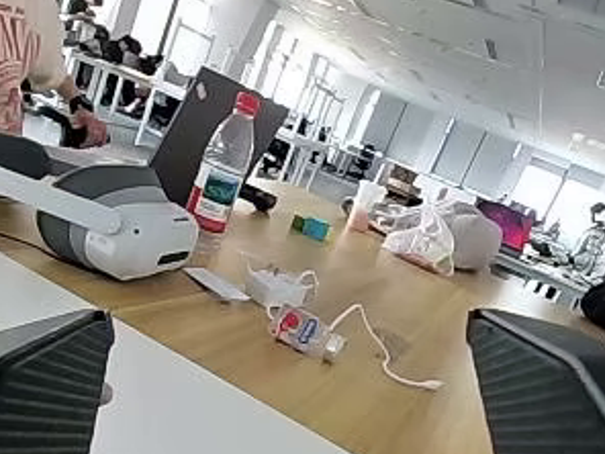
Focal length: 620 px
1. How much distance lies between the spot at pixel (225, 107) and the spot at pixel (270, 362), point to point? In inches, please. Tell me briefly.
Best guess: 17.7 in.
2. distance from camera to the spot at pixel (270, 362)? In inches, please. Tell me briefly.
Roughly 23.6 in.
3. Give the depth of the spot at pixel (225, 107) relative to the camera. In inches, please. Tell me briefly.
Around 36.2 in.
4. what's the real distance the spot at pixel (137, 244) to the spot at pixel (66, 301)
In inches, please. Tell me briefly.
They're about 4.1 in apart.
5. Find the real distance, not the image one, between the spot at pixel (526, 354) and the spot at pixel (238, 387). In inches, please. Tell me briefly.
That's roughly 18.3 in.
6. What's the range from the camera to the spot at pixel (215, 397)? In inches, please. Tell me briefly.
About 18.7 in.
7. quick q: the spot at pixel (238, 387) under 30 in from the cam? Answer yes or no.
Yes.
